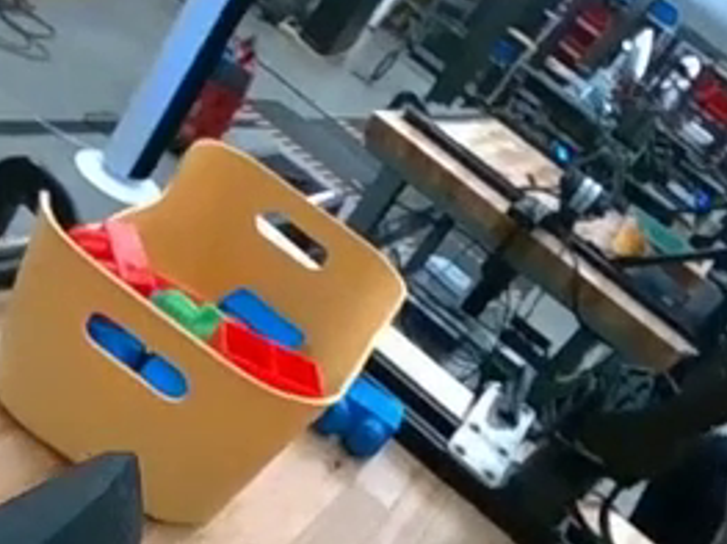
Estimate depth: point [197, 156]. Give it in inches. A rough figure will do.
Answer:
26 in.
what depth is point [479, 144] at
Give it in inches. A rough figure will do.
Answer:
84 in.
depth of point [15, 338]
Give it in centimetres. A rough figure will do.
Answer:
46 cm.
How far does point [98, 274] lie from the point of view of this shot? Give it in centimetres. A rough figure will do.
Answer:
43 cm.
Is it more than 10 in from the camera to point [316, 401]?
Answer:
Yes.
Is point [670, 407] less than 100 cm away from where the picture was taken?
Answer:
Yes.
